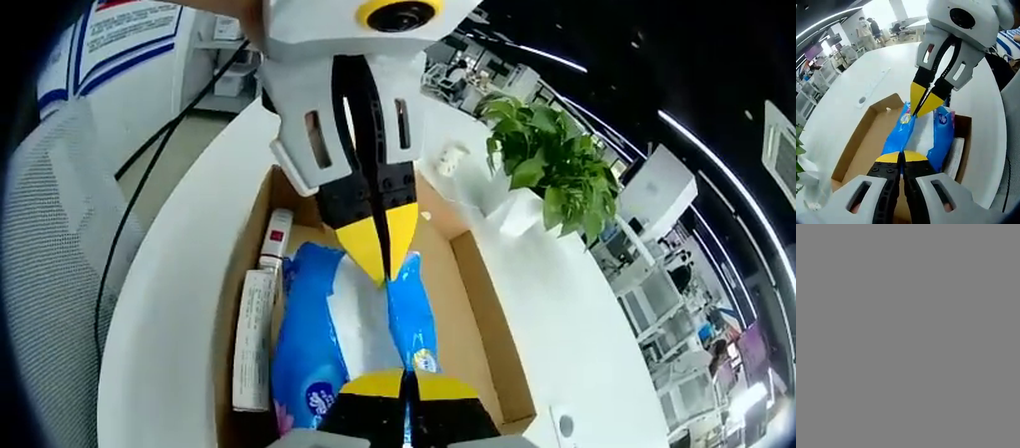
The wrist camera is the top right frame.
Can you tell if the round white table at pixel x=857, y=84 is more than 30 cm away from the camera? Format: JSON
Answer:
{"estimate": true}
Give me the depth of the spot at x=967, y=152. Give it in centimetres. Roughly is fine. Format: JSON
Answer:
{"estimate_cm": 15}
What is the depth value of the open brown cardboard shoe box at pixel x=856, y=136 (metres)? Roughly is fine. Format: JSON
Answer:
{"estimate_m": 0.28}
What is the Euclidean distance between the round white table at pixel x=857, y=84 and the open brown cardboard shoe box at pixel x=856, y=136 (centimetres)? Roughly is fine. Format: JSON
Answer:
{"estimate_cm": 38}
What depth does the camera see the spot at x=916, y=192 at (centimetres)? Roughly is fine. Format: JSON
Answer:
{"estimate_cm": 5}
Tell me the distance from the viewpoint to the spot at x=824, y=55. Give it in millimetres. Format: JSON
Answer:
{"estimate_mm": 3199}
